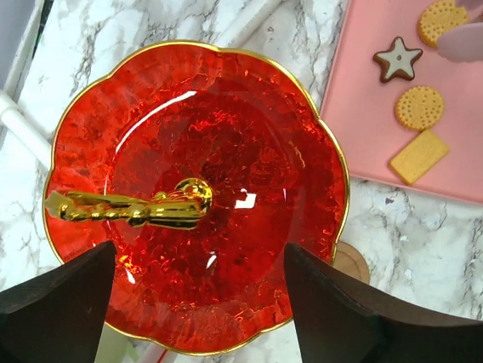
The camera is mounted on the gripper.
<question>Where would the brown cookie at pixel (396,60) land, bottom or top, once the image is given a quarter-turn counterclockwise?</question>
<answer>top</answer>
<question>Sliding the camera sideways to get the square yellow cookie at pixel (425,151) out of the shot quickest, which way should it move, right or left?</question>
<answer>left</answer>
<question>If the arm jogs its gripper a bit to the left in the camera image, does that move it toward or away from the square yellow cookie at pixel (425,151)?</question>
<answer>away from</answer>
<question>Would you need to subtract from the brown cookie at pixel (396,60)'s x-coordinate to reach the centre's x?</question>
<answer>yes</answer>
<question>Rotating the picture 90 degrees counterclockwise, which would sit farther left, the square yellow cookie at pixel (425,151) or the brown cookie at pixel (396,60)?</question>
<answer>the brown cookie</answer>
